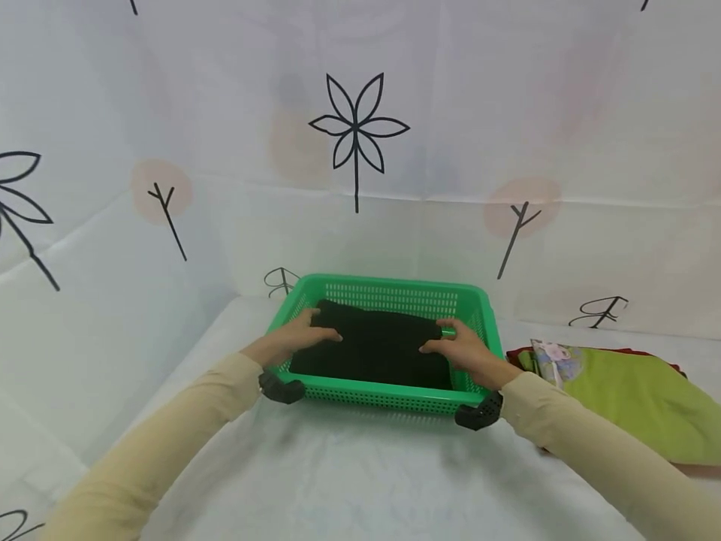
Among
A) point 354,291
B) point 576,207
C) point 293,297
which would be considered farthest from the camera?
point 354,291

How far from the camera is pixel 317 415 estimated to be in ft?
1.759

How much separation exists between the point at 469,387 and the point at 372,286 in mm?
264

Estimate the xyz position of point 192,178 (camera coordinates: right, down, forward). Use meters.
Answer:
(-0.294, -0.178, 0.631)

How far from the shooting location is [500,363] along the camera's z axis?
411 mm

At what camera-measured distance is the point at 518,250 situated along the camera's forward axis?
1.905 feet

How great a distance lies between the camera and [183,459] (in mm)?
343

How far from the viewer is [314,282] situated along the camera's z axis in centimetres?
68.2

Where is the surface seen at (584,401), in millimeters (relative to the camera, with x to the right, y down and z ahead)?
(318, 206, 486)

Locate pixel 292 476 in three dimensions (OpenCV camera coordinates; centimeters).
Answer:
(-8.8, 29.8, 46.4)

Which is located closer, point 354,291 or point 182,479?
point 182,479

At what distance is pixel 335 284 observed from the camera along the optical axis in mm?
693

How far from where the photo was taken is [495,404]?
399 mm

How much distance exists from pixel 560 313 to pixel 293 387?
0.523 meters

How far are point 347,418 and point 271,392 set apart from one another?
16.2 cm

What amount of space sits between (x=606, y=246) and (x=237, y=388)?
58.0 centimetres

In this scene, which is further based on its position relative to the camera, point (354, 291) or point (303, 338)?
point (354, 291)

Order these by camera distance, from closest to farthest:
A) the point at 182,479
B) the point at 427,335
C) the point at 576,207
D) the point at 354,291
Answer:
the point at 182,479 → the point at 576,207 → the point at 354,291 → the point at 427,335

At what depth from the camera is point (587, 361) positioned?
1.743 feet

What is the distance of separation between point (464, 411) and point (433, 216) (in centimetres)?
32.1

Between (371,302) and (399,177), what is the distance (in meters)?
0.274

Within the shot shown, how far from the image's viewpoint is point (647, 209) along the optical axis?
497mm

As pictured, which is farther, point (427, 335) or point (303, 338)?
point (427, 335)
